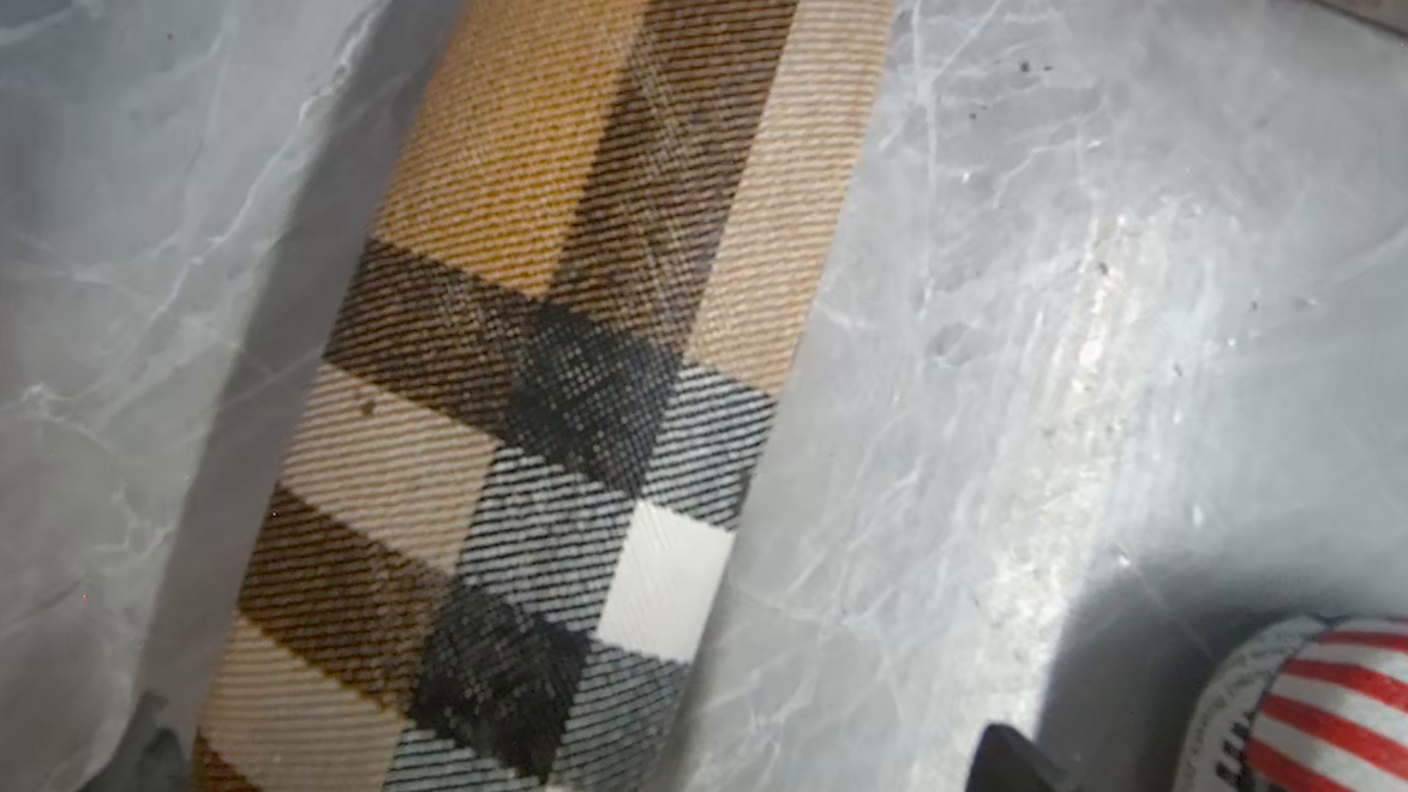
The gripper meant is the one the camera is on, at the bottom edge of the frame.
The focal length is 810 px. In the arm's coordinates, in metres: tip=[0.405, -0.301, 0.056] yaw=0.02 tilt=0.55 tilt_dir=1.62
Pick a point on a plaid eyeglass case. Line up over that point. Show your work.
Plaid eyeglass case: at (501, 521)
Spot straight below the gripper: (587, 768)
Error right in the image ≈ -0.010 m
Error up in the image ≈ 0.027 m
Image right, in the arm's axes = (cos(yaw), sin(yaw)) = (cos(0.02), sin(0.02)) = (1.000, 0.020)
Image up, in the arm's axes = (-sin(yaw), cos(yaw)) = (-0.020, 1.000)
Move = error right · image right + error up · image up = -0.010 · (1.000, 0.020) + 0.027 · (-0.020, 1.000) = (-0.011, 0.027) m
Target = tip + move = (0.405, -0.301) + (-0.011, 0.027) = (0.394, -0.274) m
Distance to move = √((-0.011)² + 0.027²) = 0.029 m
Lined up to begin with (within 0.02 m)? 0.029 ≥ 0.02, so no
